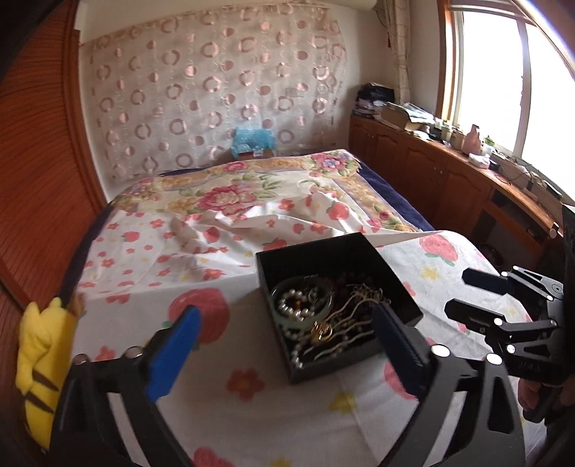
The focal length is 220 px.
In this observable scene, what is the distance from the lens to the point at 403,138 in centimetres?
134.5

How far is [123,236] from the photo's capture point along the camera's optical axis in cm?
68.1

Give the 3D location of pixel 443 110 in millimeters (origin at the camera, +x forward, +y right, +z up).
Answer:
(1228, 1291, 1102)

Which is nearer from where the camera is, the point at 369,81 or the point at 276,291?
the point at 276,291

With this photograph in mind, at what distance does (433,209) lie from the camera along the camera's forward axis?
125.8cm

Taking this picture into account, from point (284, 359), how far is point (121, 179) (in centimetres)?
218.8

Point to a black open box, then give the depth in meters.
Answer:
(316, 252), 0.245 meters

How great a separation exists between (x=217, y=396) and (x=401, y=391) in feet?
0.58

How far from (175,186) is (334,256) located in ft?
3.58

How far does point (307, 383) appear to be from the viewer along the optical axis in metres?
0.18

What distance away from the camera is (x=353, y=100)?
5.777 ft

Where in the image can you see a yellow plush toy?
[39, 351]

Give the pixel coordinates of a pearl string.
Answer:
[292,305]

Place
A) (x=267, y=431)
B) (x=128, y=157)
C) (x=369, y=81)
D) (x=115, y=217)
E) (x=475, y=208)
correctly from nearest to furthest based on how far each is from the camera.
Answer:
(x=267, y=431)
(x=115, y=217)
(x=475, y=208)
(x=128, y=157)
(x=369, y=81)

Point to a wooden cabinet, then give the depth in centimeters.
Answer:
[449,172], 104.6 centimeters

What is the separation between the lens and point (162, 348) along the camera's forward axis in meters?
0.07

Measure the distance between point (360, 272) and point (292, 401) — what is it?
16.1cm

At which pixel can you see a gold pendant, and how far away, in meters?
(321, 328), 0.201 meters

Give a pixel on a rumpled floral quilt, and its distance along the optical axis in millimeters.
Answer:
(252, 193), 1004 millimeters

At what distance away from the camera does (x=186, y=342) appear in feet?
0.30

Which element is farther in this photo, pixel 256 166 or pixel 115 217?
pixel 256 166

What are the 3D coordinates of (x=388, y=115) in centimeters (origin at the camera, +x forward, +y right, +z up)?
(142.5, 81.3, 103.7)

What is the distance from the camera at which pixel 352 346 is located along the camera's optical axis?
19.5cm
